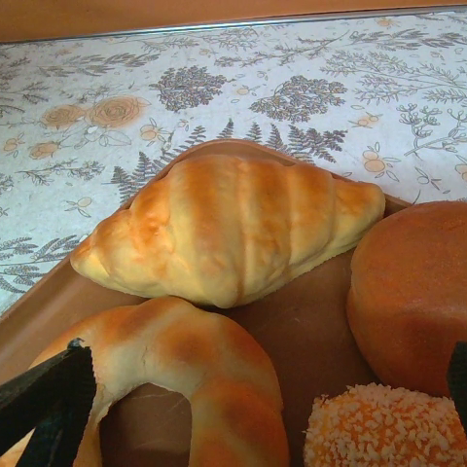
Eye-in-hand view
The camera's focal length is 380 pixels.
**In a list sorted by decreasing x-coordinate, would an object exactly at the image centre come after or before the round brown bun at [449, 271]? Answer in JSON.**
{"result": "after"}

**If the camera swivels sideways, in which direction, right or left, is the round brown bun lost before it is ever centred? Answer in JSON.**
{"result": "left"}

